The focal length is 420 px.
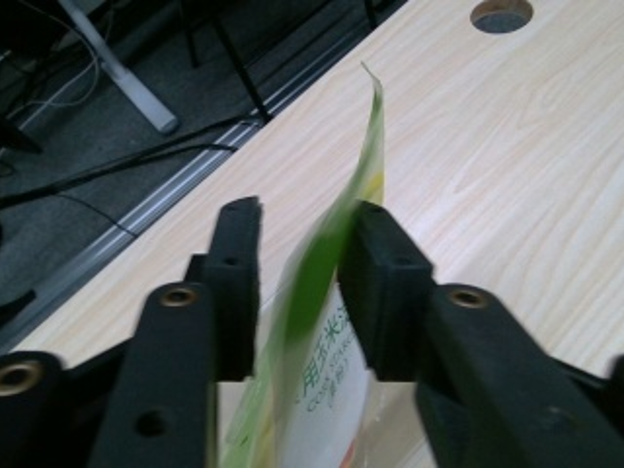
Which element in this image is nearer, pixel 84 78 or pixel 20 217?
pixel 20 217

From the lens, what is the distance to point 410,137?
351 millimetres

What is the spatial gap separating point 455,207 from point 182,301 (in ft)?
0.901

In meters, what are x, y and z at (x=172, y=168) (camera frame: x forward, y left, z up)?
(1.247, 0.424, 0.199)

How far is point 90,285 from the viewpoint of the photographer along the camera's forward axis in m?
0.346

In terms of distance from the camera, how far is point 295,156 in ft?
1.200

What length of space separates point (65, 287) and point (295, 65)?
3.126 feet

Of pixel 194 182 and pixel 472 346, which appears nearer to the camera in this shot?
pixel 472 346

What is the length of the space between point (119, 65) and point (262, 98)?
575 mm

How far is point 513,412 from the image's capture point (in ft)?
0.177

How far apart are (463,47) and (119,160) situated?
1189 millimetres

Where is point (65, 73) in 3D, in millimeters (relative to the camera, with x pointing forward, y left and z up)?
(1586, 983, 643)

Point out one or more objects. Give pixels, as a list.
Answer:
- pouch (318, 322)

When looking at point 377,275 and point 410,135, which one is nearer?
point 377,275

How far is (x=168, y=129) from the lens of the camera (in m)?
1.307

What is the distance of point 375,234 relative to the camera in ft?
0.307

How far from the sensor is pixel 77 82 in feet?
5.052

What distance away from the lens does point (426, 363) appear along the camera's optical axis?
0.261ft
